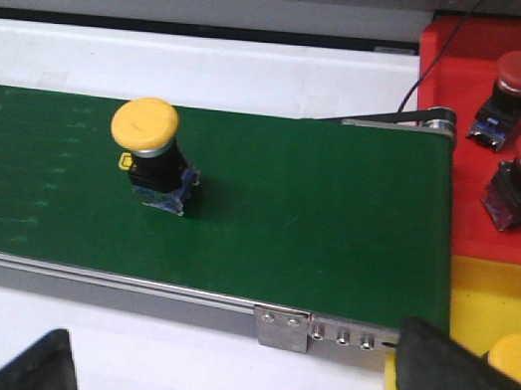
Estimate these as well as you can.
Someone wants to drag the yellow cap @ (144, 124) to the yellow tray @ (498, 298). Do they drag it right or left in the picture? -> Right
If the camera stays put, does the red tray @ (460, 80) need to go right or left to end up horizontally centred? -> Left
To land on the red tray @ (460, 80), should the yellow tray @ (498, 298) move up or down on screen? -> Up
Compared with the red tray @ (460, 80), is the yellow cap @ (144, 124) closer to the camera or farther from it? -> Closer
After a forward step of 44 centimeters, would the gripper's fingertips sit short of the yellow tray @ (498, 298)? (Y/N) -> N
